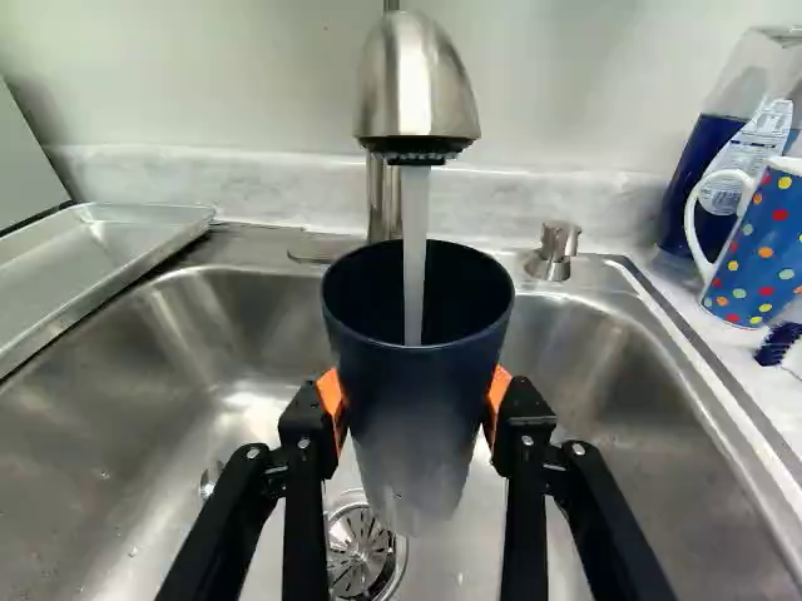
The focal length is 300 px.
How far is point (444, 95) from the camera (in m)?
0.107
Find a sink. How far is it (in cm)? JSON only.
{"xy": [164, 415], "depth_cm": 34.5}
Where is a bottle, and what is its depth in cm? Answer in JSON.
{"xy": [739, 164], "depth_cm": 27.5}
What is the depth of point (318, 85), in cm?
36.1
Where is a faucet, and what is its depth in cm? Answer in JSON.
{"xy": [416, 94], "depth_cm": 10.5}
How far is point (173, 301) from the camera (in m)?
0.344
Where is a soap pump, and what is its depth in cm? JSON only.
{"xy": [552, 251], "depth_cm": 34.0}
